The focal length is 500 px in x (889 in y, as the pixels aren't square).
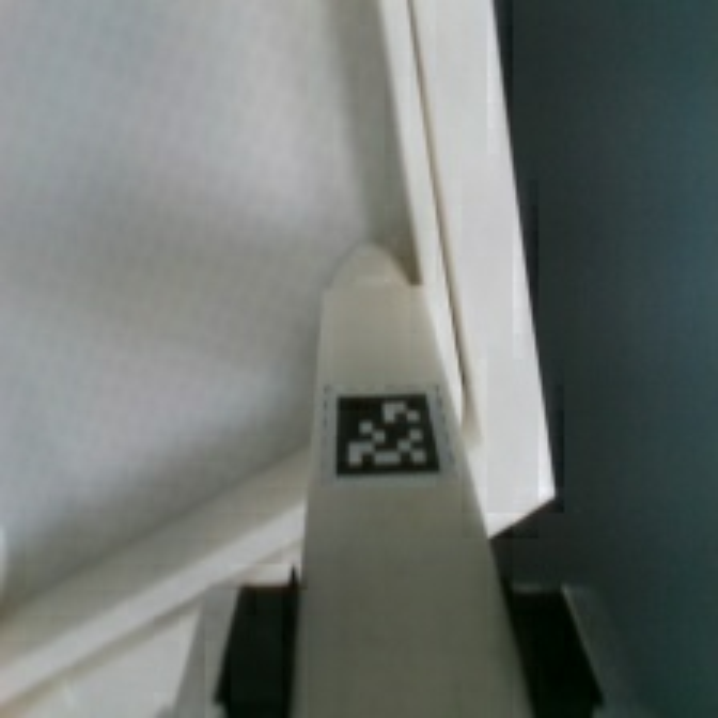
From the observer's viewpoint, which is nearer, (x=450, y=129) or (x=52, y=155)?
(x=450, y=129)

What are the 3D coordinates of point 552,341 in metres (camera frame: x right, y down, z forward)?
(0.071, -0.003, 0.191)

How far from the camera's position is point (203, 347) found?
18.5cm

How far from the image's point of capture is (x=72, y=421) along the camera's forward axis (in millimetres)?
188

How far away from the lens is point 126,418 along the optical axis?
189 mm

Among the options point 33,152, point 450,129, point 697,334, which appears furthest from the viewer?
point 697,334

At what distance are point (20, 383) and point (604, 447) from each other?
22.1 centimetres

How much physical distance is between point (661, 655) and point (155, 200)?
9.05 inches

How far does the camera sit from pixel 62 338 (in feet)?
0.599

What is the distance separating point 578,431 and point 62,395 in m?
0.195

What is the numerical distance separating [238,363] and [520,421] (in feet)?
0.329

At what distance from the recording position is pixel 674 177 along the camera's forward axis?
18.2 centimetres

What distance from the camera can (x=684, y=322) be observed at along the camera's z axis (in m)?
0.192

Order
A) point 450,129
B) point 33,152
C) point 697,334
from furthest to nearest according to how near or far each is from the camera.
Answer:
point 697,334
point 33,152
point 450,129

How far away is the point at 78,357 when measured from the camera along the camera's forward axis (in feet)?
0.604

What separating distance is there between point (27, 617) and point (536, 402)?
0.638 ft

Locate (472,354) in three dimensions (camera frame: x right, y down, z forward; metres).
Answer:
(0.035, 0.000, 0.162)

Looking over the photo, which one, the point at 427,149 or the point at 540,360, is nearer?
the point at 427,149

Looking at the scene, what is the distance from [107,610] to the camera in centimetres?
17.7

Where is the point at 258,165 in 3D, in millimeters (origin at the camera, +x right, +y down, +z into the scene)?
(-37, -36, 174)

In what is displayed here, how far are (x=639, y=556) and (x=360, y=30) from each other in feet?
0.533

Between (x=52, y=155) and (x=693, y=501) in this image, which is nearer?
(x=52, y=155)

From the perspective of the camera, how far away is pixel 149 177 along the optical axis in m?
0.174
